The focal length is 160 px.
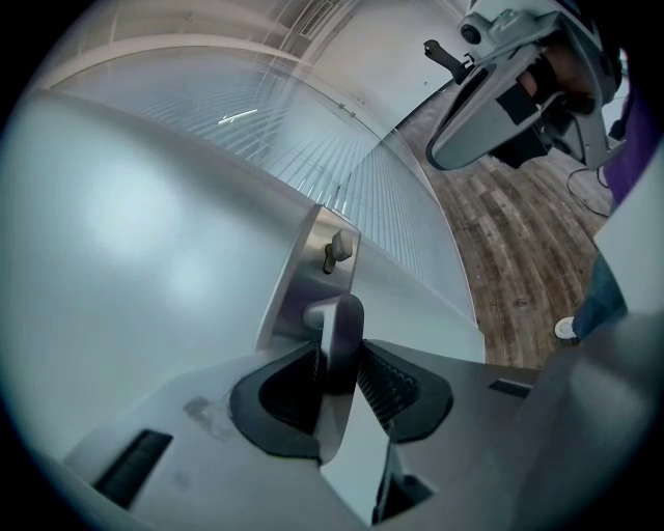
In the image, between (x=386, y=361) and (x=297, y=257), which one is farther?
(x=297, y=257)

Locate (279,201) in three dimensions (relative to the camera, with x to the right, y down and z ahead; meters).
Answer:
(-0.081, -0.092, 0.213)

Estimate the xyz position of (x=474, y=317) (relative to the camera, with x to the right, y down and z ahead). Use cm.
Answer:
(77.9, 30.0, 67.7)

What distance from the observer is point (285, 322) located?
11.3cm

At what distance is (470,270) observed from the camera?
2.812 feet

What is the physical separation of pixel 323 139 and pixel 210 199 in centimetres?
44.3

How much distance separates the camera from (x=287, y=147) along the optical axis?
0.317 meters

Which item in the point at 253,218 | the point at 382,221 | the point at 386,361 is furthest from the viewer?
the point at 382,221

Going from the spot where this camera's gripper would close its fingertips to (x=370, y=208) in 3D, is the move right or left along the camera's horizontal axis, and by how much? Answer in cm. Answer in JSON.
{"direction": "right", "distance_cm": 9.4}

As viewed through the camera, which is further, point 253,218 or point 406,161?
point 406,161

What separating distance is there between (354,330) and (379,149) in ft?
3.502

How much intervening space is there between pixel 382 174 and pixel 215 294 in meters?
0.740

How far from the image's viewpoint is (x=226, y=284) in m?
0.163

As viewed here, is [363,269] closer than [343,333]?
No

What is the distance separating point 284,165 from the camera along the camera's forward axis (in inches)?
11.52

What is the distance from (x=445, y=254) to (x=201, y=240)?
0.968m

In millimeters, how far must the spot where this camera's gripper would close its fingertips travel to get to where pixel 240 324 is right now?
126

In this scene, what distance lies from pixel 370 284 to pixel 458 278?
77.5 centimetres

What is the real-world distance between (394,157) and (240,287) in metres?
1.282

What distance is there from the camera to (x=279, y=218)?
0.221 metres

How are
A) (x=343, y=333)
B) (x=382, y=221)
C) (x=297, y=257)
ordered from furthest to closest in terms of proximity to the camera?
(x=382, y=221), (x=297, y=257), (x=343, y=333)

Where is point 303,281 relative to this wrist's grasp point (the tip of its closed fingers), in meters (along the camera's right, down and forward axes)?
(-0.034, -0.039, 0.015)

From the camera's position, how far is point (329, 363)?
0.270 ft

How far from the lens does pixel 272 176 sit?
21.7 centimetres

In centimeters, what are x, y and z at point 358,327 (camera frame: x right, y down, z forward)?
(1.5, 4.0, 9.5)

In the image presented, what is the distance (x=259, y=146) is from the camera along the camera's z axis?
265mm

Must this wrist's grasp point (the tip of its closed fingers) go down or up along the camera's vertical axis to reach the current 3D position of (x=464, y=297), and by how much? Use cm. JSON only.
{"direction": "down", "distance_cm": 12.6}
